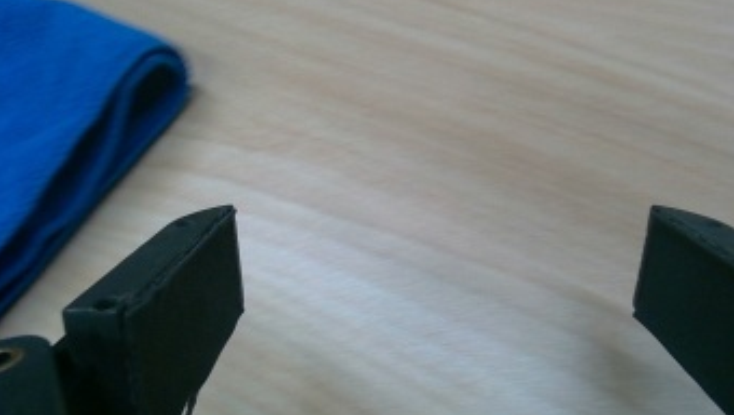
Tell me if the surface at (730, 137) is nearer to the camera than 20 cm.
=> yes
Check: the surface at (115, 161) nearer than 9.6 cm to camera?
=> no
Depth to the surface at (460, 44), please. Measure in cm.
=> I'd say 17.0 cm.
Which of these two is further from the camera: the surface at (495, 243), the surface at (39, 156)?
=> the surface at (39, 156)
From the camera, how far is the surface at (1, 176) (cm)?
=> I'd estimate 16.1 cm.
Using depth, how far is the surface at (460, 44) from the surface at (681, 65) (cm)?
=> Just about 7.4 cm.
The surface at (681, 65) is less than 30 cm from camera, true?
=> yes
